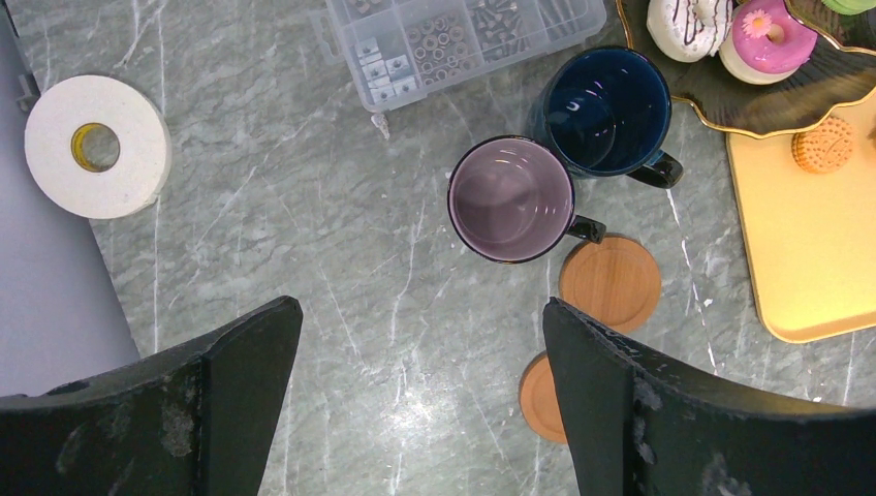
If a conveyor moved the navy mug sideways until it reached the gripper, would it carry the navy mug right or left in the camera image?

Left.

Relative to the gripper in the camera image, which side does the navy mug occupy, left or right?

Right.

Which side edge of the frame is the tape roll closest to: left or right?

Left.

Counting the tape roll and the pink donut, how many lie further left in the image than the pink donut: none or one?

One.

